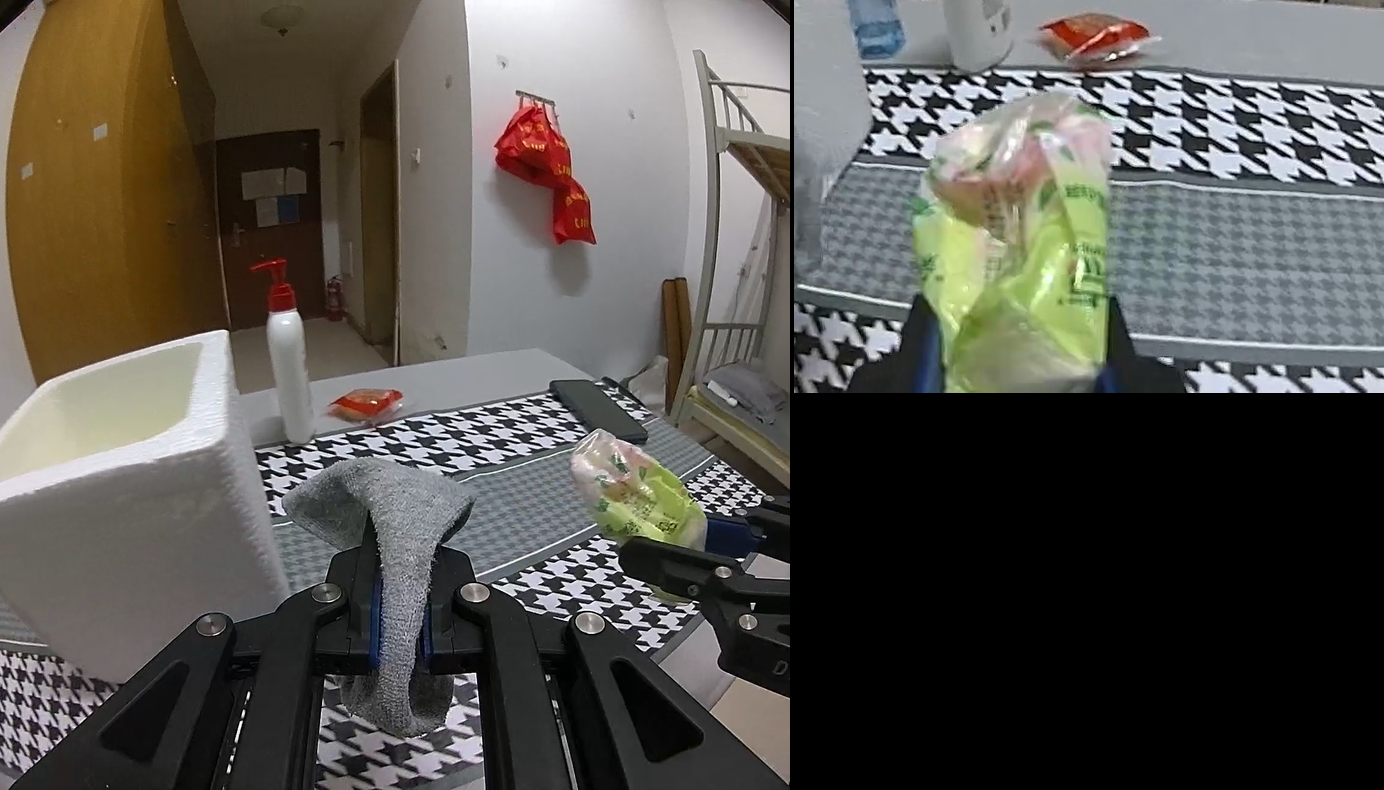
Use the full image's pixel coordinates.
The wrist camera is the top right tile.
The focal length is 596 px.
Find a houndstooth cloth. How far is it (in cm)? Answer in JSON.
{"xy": [1308, 172], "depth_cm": 32.1}
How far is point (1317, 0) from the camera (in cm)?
232.1
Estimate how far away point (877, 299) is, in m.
0.28
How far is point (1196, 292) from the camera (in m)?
0.26
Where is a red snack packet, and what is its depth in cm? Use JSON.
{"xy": [1097, 38], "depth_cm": 43.2}
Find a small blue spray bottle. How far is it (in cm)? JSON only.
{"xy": [869, 4], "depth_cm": 48.5}
